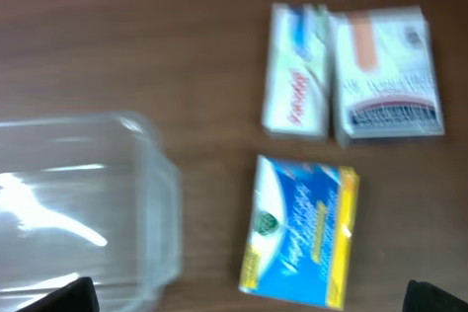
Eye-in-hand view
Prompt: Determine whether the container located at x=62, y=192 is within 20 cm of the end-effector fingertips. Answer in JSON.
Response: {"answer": false}

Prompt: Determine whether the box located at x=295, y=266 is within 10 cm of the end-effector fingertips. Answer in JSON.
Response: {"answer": false}

